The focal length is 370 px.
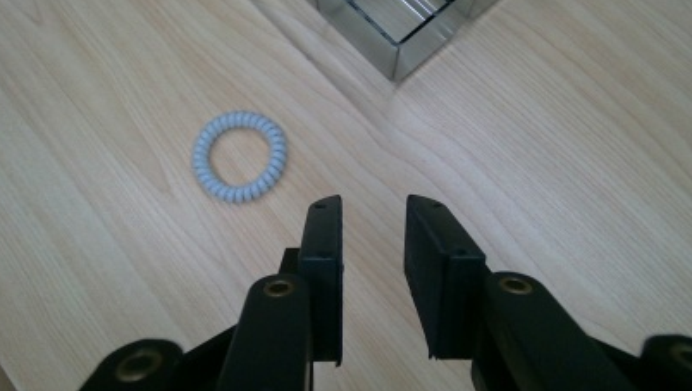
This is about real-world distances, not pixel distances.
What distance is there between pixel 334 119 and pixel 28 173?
0.585 feet

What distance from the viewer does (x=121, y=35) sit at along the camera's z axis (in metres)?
0.228

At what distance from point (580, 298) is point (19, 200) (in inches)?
12.22

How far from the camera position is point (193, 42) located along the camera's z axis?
8.90 inches

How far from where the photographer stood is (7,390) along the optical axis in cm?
18.6

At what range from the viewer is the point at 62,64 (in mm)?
224

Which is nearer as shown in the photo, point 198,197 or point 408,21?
point 198,197

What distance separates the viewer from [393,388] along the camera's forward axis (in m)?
0.185

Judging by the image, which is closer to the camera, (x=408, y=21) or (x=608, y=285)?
(x=608, y=285)

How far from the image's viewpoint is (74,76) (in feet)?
0.729

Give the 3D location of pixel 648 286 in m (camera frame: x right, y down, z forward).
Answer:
(0.157, 0.048, 0.194)

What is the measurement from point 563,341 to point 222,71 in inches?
8.62

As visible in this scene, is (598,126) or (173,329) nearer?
(173,329)

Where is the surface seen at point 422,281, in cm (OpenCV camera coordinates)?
(1.8, 2.0, 8.8)

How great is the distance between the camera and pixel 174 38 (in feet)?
0.744

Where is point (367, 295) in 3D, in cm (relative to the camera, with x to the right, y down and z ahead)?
(1.1, 5.2, 19.4)

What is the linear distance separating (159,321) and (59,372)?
5.6 cm

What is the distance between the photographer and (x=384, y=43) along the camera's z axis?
0.181m

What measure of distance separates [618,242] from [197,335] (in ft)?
0.746

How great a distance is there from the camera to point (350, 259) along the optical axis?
19.8 cm

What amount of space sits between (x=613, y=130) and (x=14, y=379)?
348mm
